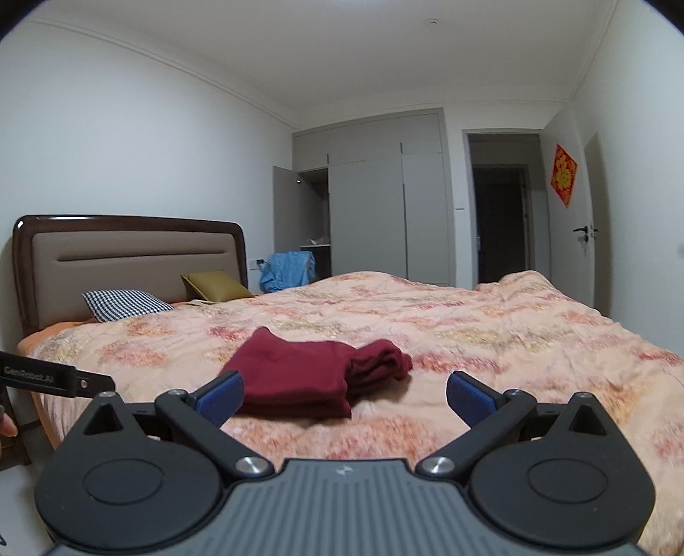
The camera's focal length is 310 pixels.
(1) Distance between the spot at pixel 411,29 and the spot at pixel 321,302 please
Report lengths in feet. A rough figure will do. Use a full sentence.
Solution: distance from the spot at pixel 411,29 to the spot at pixel 321,302 is roughly 8 feet
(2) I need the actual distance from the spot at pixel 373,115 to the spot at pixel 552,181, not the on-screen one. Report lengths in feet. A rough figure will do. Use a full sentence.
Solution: The estimated distance from the spot at pixel 552,181 to the spot at pixel 373,115 is 6 feet.
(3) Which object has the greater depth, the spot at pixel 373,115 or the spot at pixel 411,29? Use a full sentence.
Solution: Looking at the spot at pixel 373,115 and the spot at pixel 411,29, the one further back is the spot at pixel 373,115.
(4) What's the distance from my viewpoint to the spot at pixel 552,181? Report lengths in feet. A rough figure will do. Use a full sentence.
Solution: From the viewpoint of this photo, the spot at pixel 552,181 is 8 feet away.
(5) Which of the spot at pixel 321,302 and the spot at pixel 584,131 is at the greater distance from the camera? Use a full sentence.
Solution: From the camera's viewpoint, the farther of the spot at pixel 321,302 and the spot at pixel 584,131 is the spot at pixel 584,131.
